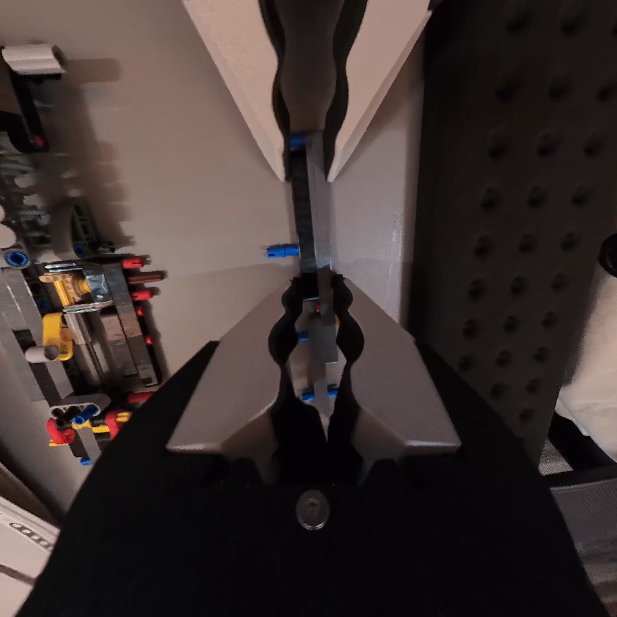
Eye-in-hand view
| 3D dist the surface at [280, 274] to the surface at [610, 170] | 16.6 centimeters |
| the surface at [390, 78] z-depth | 9.5 centimeters |
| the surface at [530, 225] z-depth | 13.4 centimeters |
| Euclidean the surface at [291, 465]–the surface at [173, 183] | 16.7 centimeters |
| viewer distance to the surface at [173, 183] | 13.3 centimeters |
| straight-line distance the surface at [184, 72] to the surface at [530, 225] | 17.0 centimeters |
